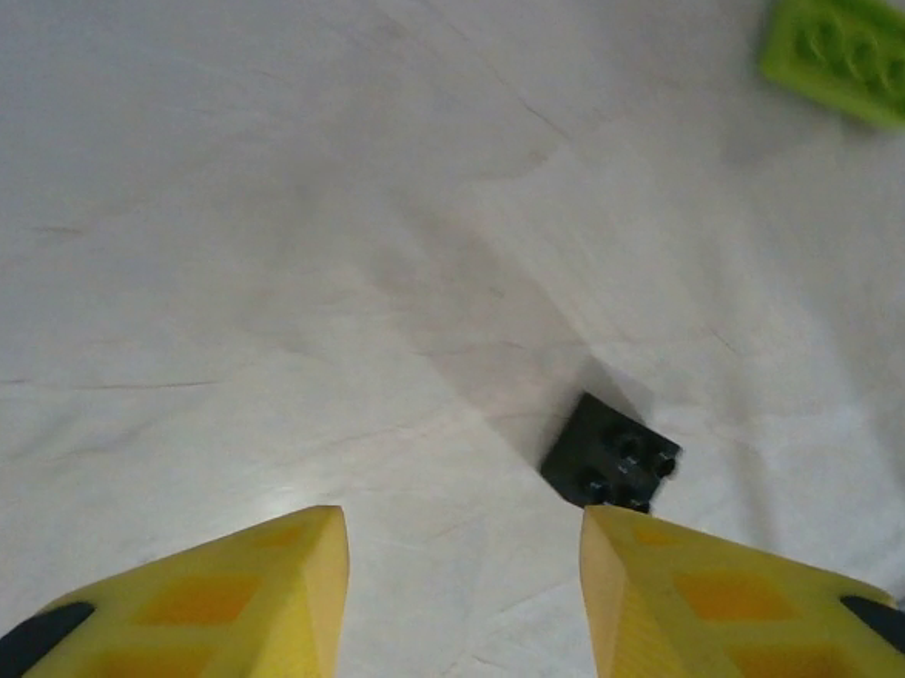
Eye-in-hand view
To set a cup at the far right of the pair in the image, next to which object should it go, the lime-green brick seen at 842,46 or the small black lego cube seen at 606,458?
the lime-green brick

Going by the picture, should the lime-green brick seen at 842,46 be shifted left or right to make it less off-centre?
left

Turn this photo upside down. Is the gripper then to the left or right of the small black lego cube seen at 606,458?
right

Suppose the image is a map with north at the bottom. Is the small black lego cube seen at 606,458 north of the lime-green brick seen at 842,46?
yes

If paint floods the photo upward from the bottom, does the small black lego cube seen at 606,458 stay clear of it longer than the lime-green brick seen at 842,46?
no

